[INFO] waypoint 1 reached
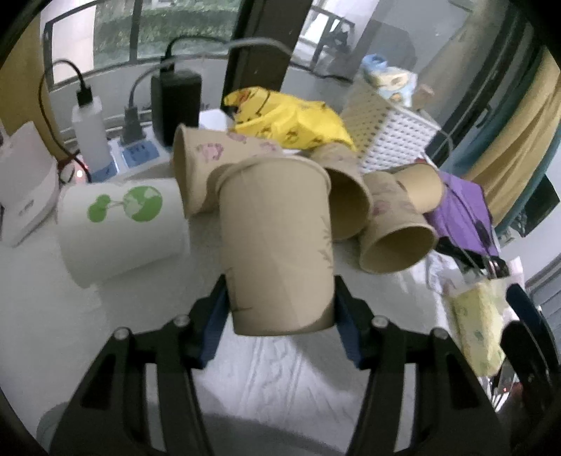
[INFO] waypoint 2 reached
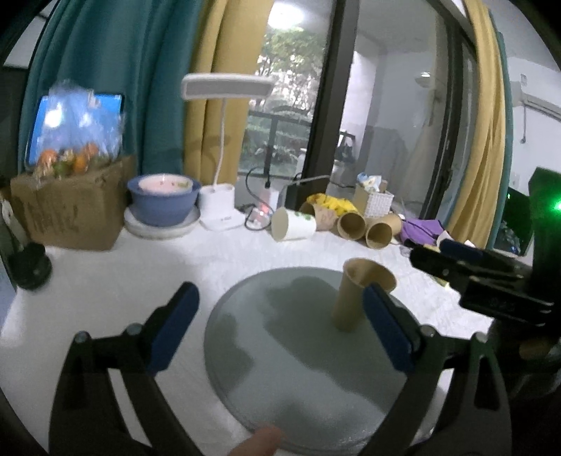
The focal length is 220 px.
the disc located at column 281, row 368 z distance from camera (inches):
7.5
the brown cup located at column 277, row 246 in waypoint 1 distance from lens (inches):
3.6
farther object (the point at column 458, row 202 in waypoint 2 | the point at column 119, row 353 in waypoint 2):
point at column 458, row 202 in waypoint 2
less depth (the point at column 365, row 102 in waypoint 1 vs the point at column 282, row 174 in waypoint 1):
point at column 282, row 174 in waypoint 1
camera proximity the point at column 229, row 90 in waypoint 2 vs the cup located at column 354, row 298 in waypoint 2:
cup located at column 354, row 298 in waypoint 2
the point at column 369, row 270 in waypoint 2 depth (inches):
10.6
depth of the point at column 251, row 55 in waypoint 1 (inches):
8.2
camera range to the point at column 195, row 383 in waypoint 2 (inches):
6.1
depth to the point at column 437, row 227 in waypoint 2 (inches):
23.4
